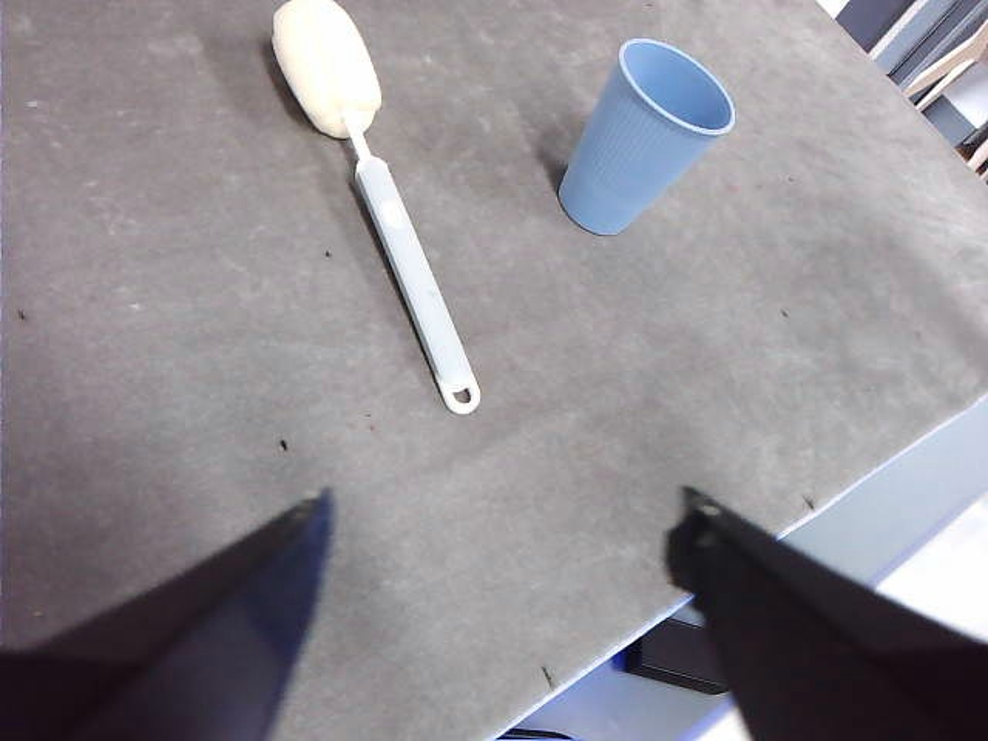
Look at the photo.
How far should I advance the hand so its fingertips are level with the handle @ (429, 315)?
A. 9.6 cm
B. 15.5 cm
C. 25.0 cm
C. 25.0 cm
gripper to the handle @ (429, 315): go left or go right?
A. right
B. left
B. left
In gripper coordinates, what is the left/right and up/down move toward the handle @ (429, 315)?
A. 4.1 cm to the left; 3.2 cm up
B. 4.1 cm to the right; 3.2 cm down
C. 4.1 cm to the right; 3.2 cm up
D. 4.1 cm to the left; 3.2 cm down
D. 4.1 cm to the left; 3.2 cm down
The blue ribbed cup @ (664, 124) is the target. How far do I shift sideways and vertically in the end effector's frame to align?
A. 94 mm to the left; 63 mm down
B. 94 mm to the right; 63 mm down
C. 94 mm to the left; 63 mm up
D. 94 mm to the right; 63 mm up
D. 94 mm to the right; 63 mm up
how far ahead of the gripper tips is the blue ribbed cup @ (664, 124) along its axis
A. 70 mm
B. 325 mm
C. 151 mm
B. 325 mm
